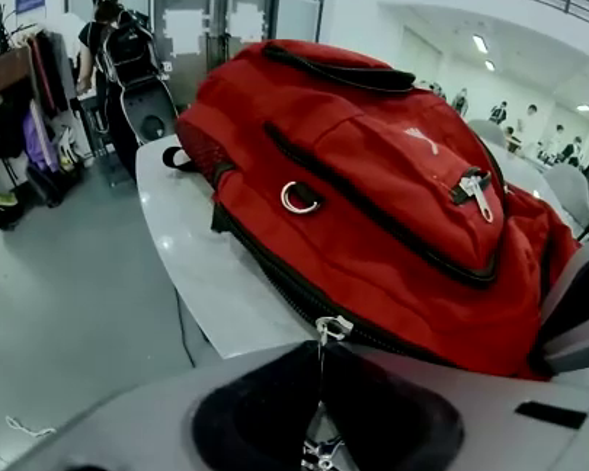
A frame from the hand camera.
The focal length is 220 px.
Tell me how far into the scene the red backpack at (x=390, y=215) sits, measured from the camera. [m]
Answer: 0.135 metres.
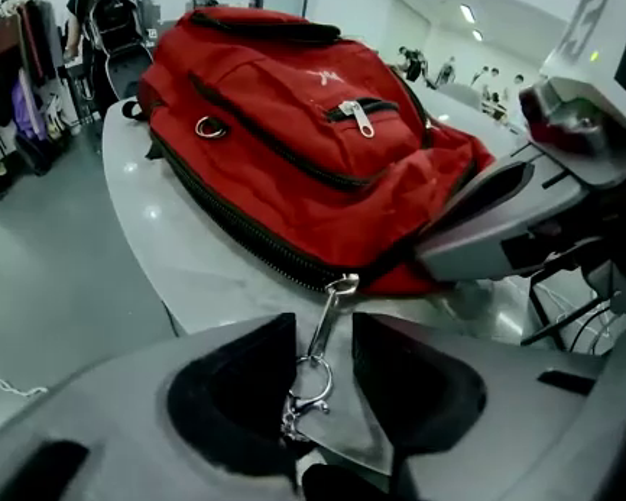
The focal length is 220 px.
Tell me how far into the scene the spot at pixel (x=451, y=300) sits, measured from the camera. [m]
Answer: 0.141 metres.
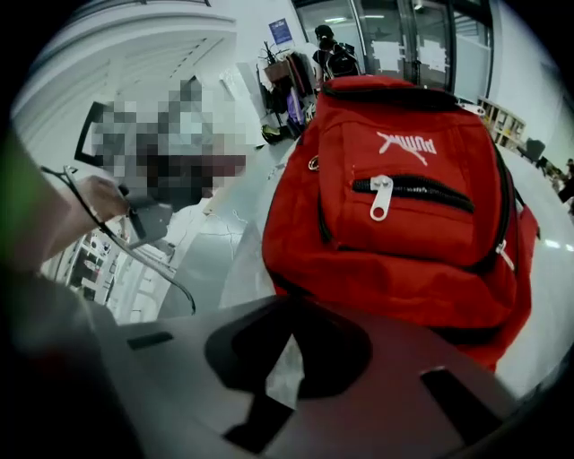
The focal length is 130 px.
Tell me how far into the scene the backpack at (x=404, y=205) sits, measured from the camera. [m]
Answer: 0.091 metres.
